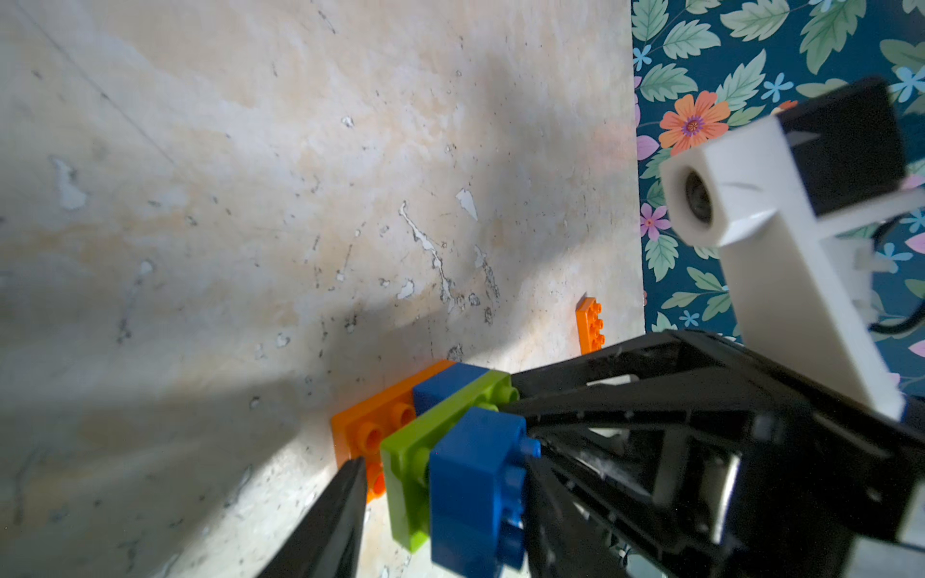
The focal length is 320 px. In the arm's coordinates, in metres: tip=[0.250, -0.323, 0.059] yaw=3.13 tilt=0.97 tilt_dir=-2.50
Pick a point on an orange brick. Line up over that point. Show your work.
Orange brick: pixel (373, 425)
Where the gripper would land: (447, 473)
Offset right in the picture ≈ -0.002 m
Offset up in the picture ≈ 0.007 m
Picture right, in the arm's axes = (cos(yaw), sin(yaw)) = (cos(3.13), sin(3.13)) = (-1.000, 0.012)
Picture up, in the arm's axes = (-sin(yaw), cos(yaw)) = (-0.012, -1.000)
Move = offset right × picture right + offset up × picture up = -0.002 × (-1.000, 0.012) + 0.007 × (-0.012, -1.000) = (0.002, -0.007) m
Goal = tip + move = (0.250, -0.323) + (0.002, -0.007) = (0.252, -0.330) m
Distance to move = √(0.002² + (-0.007)²) = 0.007 m
Lined up already (within 0.02 m)? 0.007 < 0.02, so yes
